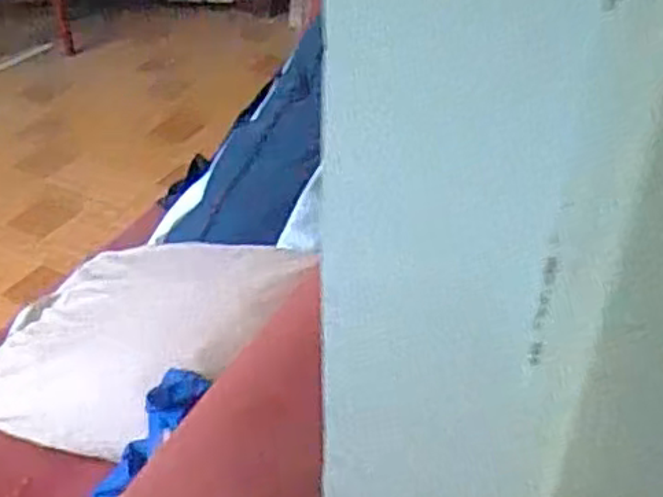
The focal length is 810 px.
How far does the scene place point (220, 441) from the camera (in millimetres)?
578

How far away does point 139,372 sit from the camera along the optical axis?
1145 millimetres

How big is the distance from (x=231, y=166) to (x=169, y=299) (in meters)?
0.420

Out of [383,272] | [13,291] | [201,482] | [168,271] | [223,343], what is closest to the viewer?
[383,272]

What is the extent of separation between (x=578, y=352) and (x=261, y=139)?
4.234 feet

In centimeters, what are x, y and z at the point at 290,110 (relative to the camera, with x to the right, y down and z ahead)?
(-7.8, -26.3, 153.9)

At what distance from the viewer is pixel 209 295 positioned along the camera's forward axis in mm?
1179

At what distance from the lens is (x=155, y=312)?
3.912ft

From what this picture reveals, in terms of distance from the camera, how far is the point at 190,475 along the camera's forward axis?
55.6 cm

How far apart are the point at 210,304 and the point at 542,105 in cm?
93.5

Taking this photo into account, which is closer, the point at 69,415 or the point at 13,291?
the point at 69,415

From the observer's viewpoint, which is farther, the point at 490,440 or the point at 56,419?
the point at 56,419

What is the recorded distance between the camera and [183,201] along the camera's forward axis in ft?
5.174

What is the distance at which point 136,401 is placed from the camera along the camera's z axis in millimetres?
1137

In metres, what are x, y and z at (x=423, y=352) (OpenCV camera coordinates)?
(0.038, 0.043, 0.335)

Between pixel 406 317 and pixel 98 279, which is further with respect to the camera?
pixel 98 279

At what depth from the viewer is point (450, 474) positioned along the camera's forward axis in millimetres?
346

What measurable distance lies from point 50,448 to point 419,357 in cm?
96.5

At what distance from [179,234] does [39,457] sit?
0.489m

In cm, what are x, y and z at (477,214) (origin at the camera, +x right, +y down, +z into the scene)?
(5.5, -1.3, 30.5)

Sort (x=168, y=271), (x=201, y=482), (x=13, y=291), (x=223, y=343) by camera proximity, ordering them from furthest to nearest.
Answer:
(x=13, y=291)
(x=168, y=271)
(x=223, y=343)
(x=201, y=482)

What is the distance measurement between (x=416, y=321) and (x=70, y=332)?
3.275ft

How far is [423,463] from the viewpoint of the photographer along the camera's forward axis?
1.139 feet
